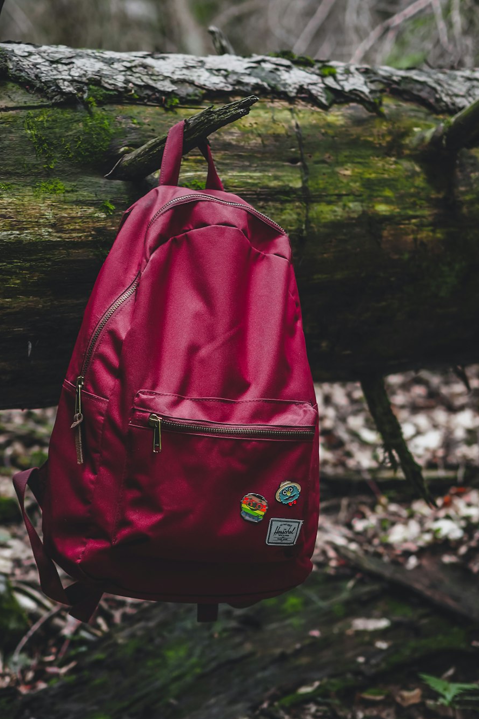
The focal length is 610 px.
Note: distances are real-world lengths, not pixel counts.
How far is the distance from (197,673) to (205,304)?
194 centimetres

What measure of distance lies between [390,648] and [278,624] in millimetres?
549

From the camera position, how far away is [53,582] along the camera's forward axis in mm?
1655

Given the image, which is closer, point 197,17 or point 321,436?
point 321,436

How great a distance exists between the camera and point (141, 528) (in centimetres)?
139

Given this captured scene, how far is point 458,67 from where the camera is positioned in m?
3.07

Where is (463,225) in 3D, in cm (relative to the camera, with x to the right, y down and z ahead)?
(86, -51, 238)

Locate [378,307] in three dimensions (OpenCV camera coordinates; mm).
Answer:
(526, -198, 2332)

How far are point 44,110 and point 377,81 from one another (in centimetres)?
131

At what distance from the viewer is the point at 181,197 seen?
1.59m

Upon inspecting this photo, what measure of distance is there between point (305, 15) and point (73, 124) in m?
5.17

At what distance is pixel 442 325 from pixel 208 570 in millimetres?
1474

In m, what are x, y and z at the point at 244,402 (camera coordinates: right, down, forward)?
(0.01, 0.11, 1.51)

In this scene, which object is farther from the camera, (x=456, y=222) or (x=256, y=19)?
(x=256, y=19)

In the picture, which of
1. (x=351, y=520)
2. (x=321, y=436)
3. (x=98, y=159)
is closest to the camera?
(x=98, y=159)

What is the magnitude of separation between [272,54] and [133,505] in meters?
1.91

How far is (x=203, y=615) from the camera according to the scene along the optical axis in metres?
1.76

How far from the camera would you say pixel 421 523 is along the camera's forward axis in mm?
3948

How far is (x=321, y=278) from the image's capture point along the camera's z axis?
2.20 meters

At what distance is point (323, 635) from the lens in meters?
2.94

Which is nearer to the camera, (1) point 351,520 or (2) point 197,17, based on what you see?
(1) point 351,520

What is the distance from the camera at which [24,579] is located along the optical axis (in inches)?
133

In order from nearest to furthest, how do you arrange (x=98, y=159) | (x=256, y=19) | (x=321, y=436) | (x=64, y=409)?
(x=64, y=409) < (x=98, y=159) < (x=321, y=436) < (x=256, y=19)
